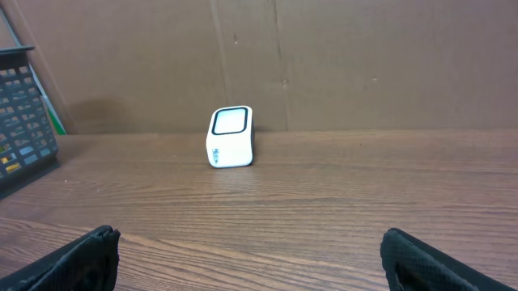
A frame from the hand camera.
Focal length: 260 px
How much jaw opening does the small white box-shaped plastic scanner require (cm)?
9.2 centimeters.
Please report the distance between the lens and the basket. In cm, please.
57.7 centimeters.
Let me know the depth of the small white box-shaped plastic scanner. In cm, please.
52.8 centimeters.
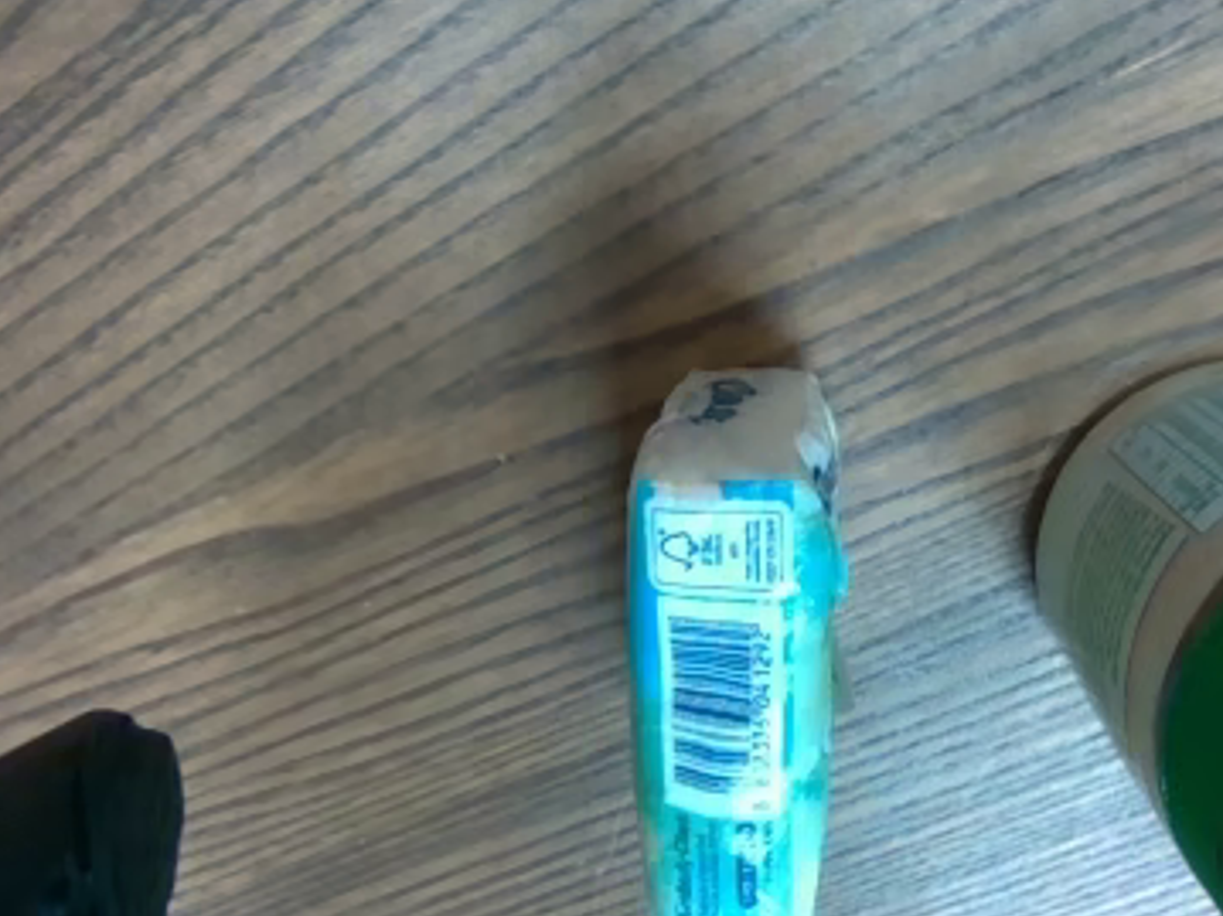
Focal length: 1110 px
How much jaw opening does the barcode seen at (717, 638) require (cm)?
1.5 centimeters.
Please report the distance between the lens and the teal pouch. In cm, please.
13.9 centimeters.
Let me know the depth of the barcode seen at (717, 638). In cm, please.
14.2 centimeters.
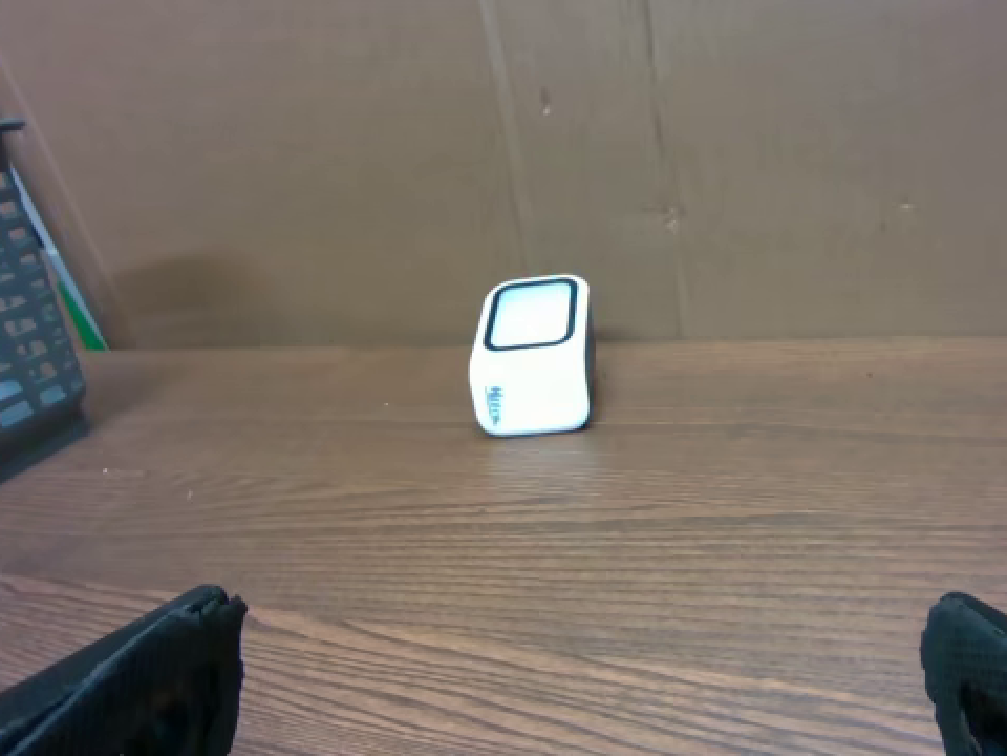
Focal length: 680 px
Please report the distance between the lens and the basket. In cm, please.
57.7 centimeters.
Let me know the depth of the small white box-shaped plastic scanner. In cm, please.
52.8 centimeters.
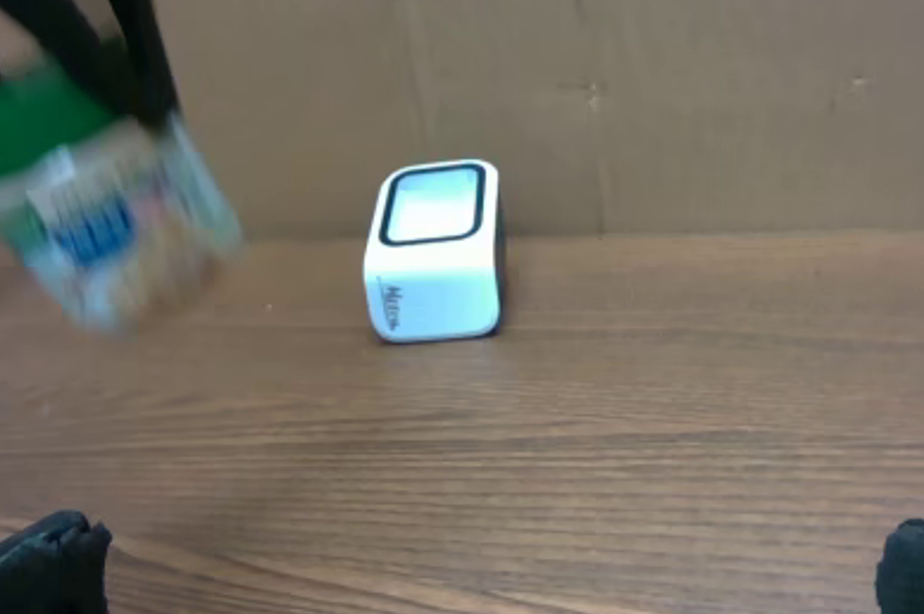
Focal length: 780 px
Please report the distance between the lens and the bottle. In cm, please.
23.1 centimeters.
